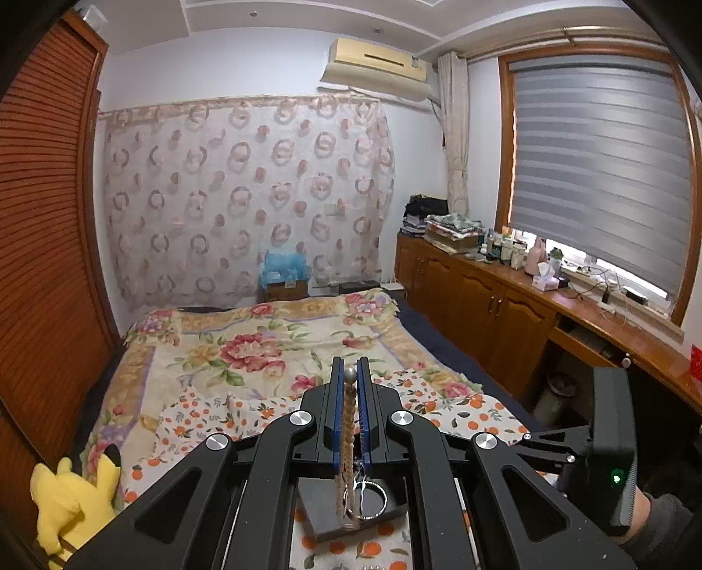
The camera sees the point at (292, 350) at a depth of 1.08 meters.
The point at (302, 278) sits 2.00 meters from the camera.
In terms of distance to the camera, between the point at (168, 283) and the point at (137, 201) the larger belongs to the point at (168, 283).
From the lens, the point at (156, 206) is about 1.48 meters away.
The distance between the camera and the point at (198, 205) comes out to 1.62 meters.
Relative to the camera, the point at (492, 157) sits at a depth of 1.65 meters.
